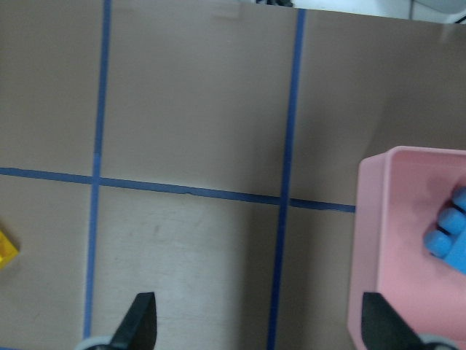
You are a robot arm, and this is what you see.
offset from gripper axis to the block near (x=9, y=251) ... Left 303 millimeters, down 69 millimeters
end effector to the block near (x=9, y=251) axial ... 261 millimeters
